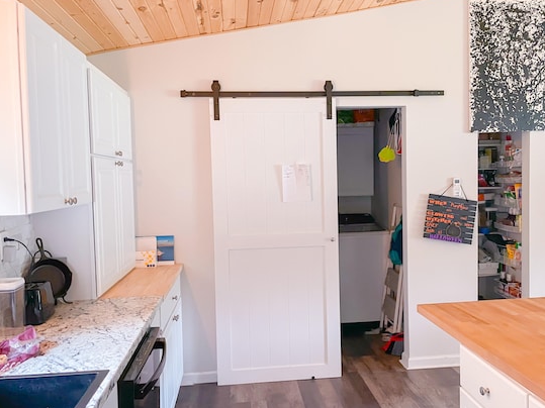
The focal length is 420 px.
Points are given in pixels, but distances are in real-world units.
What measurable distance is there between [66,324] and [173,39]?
199cm

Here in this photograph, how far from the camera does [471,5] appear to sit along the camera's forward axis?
3022mm

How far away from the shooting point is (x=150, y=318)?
1.92 meters

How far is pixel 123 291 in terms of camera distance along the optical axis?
2.34 metres

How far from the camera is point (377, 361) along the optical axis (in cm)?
329

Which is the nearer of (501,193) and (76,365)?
(76,365)

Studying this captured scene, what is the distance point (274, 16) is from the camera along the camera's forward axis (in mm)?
2826

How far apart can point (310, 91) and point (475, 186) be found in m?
1.42

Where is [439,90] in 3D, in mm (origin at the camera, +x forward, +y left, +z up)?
(3063, -1225, 835)

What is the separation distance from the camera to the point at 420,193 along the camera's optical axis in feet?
10.2

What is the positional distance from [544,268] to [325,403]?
1.95 meters

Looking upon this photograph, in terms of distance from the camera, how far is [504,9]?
3024mm

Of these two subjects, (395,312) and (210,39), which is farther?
(395,312)

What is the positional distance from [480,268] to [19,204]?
351cm

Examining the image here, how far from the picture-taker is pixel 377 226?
418 cm

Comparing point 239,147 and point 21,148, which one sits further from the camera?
point 239,147

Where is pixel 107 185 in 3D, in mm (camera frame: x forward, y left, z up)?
(2340, 893, 102)

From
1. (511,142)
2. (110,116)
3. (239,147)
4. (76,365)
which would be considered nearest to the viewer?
(76,365)

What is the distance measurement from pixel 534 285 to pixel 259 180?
7.36 feet

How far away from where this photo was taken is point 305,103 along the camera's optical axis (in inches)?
116

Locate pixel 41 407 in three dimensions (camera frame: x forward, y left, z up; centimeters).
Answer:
(135, 71, -63)

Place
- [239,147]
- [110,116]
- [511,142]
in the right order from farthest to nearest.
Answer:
[511,142] → [239,147] → [110,116]

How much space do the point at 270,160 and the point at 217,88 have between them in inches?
23.8
